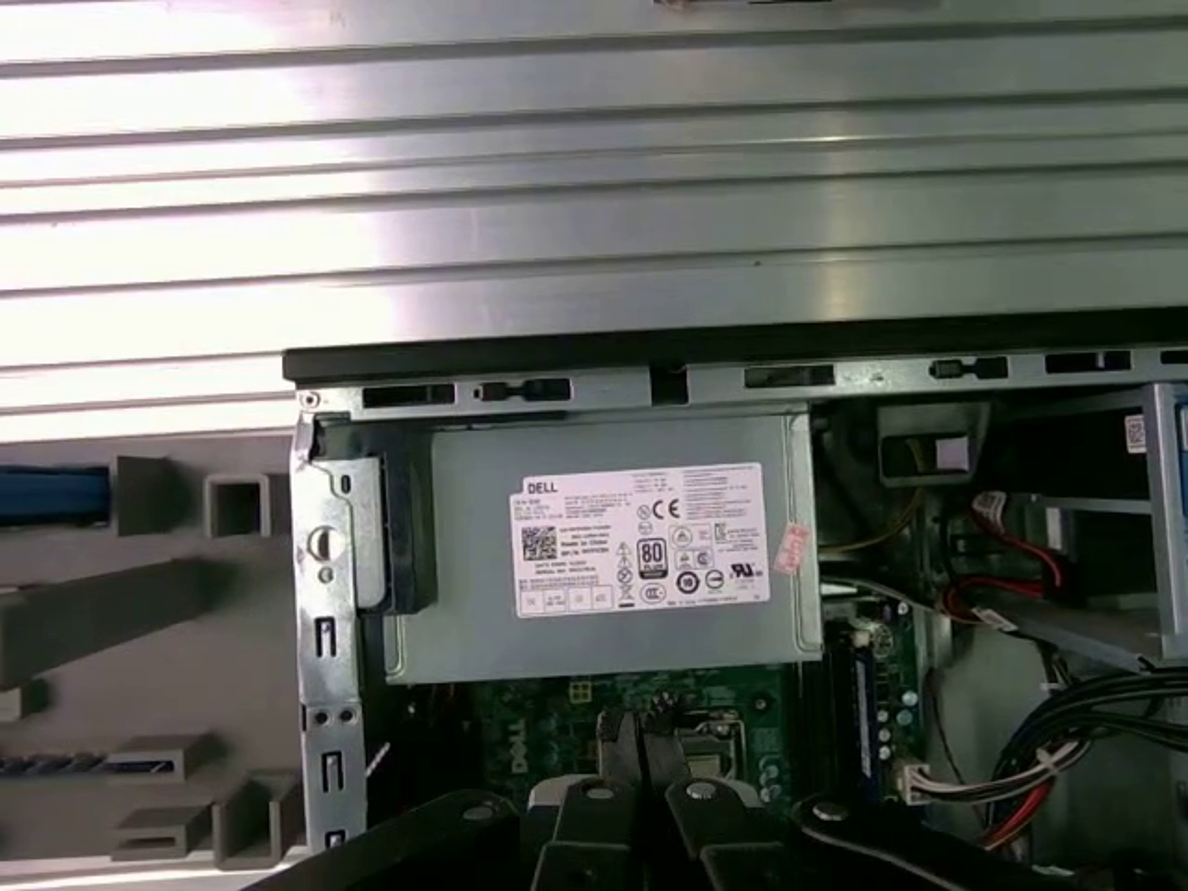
Question: Do you know how wide the power-supply box is?
1. 151 millimetres
2. 76 millimetres
Answer: 2. 76 millimetres

Question: Now determine: the disk or the power-supply box, which is farther from the camera?
1. the disk
2. the power-supply box
Answer: 1. the disk

Question: The disk at (47, 492) is how far from the power-supply box at (613, 548)?
1. 241 millimetres
2. 127 millimetres
3. 457 millimetres
4. 67 millimetres
Answer: 1. 241 millimetres

Question: What would a ruler say the power-supply box is, lengthwise?
1. 113 millimetres
2. 67 millimetres
3. 190 millimetres
Answer: 1. 113 millimetres

